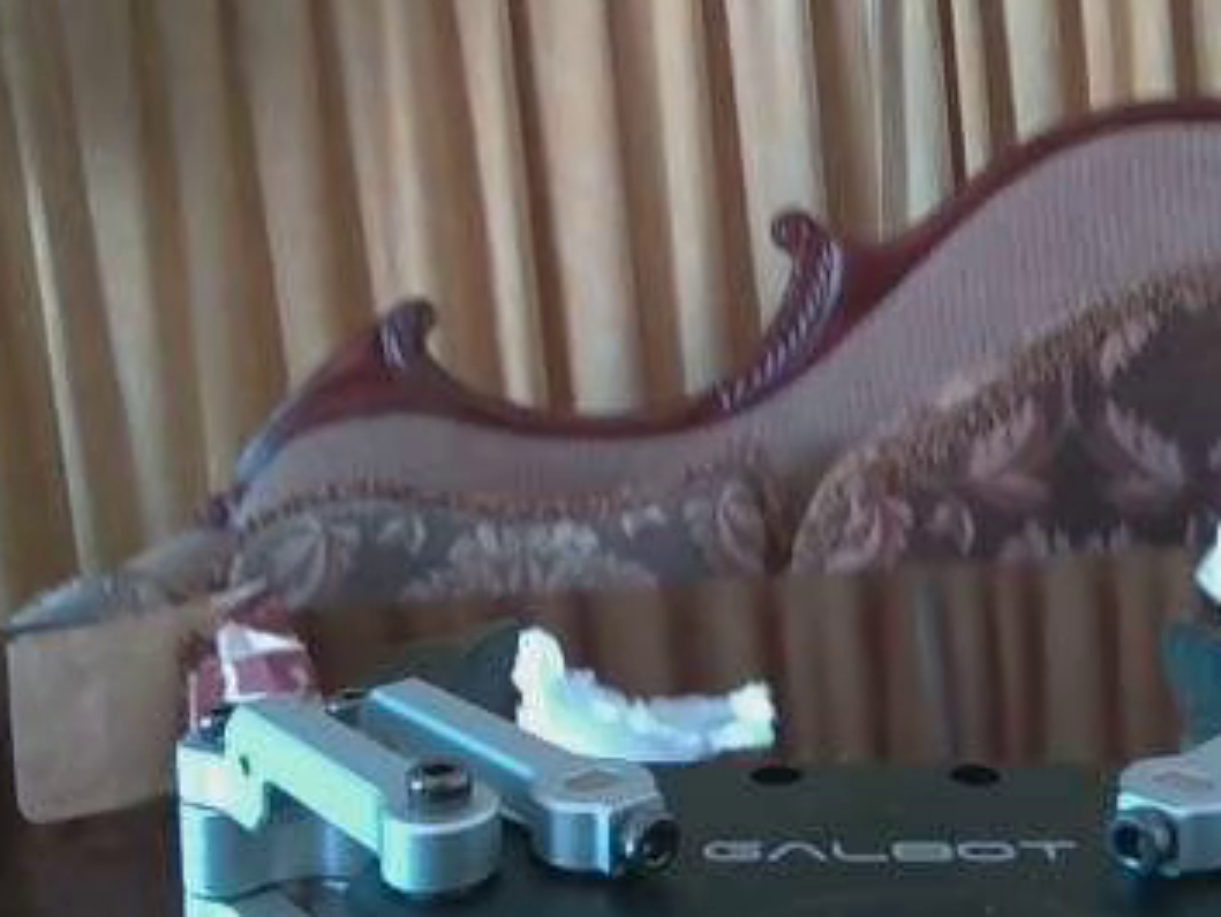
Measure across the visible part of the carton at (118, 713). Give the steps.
Physical span ≈ 7.0 cm
Opposite edges: (100, 621), (136, 805)
Apparent span = √((136 - 100)² + (805 - 621)²) = 187 px
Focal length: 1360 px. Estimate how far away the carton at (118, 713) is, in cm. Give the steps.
Depth = focal length × physical span / apparent span = 1360 × 7.0 / 187 = 50.9 cm
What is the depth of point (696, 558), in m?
1.659
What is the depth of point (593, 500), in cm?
174.9
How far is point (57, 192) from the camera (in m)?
2.482
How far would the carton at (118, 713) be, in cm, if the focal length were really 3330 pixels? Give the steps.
Depth = focal length × physical span / apparent span = 3330 × 7.0 / 187 = 124.7 cm
